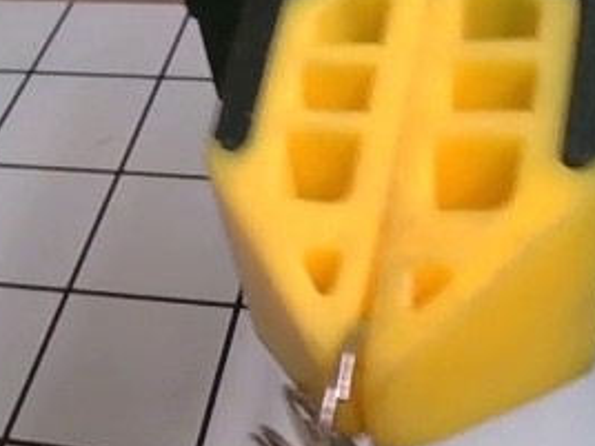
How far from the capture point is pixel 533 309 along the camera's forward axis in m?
0.10

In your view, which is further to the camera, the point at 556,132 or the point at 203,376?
the point at 203,376

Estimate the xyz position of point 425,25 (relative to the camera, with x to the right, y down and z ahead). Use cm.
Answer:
(1.7, -2.6, 11.8)

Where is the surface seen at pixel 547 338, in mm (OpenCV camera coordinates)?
(31, 14, 107)

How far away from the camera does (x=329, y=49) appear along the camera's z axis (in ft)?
0.39

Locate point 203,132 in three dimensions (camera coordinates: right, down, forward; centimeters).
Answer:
(-6.3, -5.9, 59.0)

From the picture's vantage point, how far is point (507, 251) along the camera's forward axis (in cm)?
9.8

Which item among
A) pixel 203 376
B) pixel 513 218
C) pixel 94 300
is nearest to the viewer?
pixel 513 218

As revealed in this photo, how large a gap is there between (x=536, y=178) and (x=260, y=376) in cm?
35.8

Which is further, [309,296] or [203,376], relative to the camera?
[203,376]

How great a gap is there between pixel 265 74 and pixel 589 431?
345 millimetres

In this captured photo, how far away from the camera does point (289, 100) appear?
0.12 metres

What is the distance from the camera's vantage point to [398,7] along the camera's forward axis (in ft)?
0.39

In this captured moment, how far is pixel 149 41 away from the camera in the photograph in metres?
0.67

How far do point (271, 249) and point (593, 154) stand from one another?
38 mm

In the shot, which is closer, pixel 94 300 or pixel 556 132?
pixel 556 132

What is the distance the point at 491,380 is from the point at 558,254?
0.058 feet

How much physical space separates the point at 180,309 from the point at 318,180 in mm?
377

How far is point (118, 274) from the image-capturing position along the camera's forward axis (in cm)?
50.5

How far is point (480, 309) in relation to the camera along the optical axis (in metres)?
0.10

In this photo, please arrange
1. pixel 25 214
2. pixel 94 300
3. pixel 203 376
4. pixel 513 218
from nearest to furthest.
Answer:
pixel 513 218, pixel 203 376, pixel 94 300, pixel 25 214

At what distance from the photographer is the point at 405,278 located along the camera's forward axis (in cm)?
9.9

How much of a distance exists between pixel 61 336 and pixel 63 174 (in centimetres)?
13.5
